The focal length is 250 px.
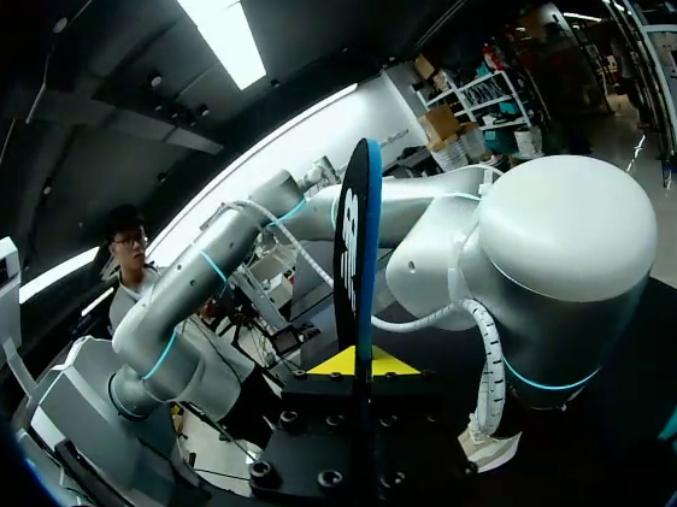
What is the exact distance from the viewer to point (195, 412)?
6.183 ft

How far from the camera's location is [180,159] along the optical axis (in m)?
4.110

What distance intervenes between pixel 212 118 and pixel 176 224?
2265mm

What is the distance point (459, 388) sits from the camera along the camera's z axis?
46.3cm

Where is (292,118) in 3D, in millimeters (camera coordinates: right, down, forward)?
(-912, -2488, 4182)

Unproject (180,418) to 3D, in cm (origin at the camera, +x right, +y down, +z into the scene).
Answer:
(-252.4, 248.8, 270.5)

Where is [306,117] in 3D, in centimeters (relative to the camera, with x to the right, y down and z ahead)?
(-65.0, -253.9, 424.4)

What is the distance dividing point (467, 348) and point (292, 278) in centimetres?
248.9

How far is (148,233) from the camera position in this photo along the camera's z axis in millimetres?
4460

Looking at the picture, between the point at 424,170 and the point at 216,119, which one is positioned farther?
the point at 216,119

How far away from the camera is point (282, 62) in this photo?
322.7cm

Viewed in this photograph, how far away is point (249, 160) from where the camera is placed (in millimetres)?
4395

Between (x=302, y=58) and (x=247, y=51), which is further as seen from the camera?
(x=302, y=58)

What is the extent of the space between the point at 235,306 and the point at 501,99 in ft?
13.315

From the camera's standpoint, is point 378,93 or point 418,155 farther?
point 378,93

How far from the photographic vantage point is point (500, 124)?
8.818ft

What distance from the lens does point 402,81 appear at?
4114 millimetres

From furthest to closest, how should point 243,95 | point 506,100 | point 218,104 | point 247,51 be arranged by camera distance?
point 243,95 > point 218,104 > point 506,100 > point 247,51

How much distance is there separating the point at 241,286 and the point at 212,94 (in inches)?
116.68

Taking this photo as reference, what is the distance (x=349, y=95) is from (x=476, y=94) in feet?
7.946

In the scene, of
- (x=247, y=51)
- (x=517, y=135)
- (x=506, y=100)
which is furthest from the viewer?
(x=517, y=135)

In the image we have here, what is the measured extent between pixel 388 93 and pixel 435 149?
264.5 centimetres

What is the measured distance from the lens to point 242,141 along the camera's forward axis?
13.991 ft
